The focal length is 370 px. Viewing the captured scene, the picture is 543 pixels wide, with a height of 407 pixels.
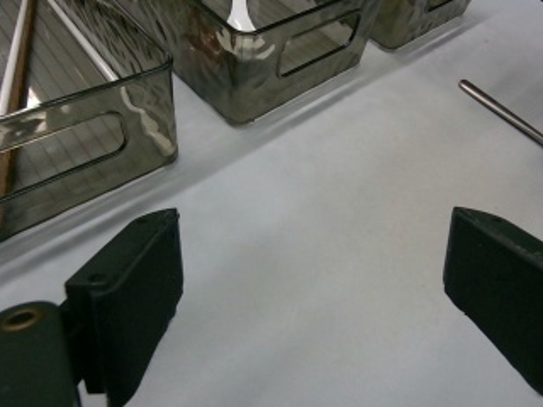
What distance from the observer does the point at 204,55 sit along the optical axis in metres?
0.248

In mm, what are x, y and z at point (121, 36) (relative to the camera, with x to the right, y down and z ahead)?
(-93, -104, 232)

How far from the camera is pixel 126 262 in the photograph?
7.2 centimetres

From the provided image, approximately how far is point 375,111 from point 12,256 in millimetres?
270

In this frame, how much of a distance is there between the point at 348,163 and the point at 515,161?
5.65 inches

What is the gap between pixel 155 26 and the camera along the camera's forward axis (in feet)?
0.919

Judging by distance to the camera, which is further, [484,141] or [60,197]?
[484,141]

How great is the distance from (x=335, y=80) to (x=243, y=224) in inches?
6.48

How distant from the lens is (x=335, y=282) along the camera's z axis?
0.712ft

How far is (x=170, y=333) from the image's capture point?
19.1 cm

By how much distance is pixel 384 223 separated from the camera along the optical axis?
0.801 feet

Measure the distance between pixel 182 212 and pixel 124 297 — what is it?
16.6 centimetres

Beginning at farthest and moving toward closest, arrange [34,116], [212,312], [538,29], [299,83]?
[538,29] > [299,83] > [212,312] > [34,116]

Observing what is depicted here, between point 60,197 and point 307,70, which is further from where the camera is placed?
point 307,70

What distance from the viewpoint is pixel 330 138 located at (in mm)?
280

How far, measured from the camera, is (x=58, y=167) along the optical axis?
9.20 inches

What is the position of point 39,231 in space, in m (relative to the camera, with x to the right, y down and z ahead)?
(-0.131, 0.016, 0.212)

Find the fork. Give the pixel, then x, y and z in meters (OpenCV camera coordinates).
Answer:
(540,138), at (0.231, -0.056, 0.306)
